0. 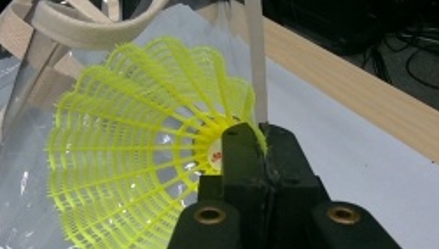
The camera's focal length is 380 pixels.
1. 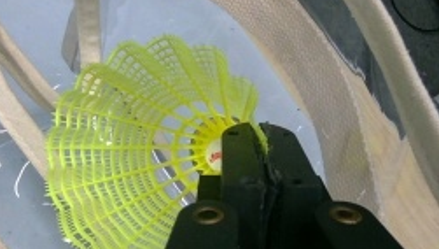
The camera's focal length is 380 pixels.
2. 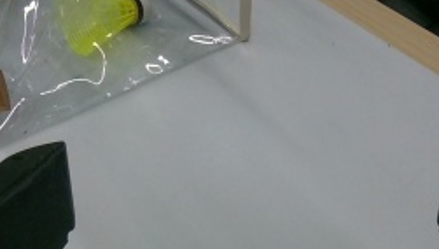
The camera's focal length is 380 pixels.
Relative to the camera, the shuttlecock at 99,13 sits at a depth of 12.9 inches.
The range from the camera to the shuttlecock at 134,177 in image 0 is 6.5 inches.
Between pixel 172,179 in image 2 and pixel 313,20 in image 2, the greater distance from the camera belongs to pixel 313,20 in image 2.
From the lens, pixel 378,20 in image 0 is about 64.0 inches away.
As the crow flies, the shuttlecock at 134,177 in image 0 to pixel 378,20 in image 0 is 66.7 inches.
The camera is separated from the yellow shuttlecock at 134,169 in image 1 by 6.2 inches.
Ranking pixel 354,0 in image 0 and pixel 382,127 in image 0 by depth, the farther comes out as pixel 354,0 in image 0.
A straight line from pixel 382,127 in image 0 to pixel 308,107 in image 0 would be 3.2 inches long.
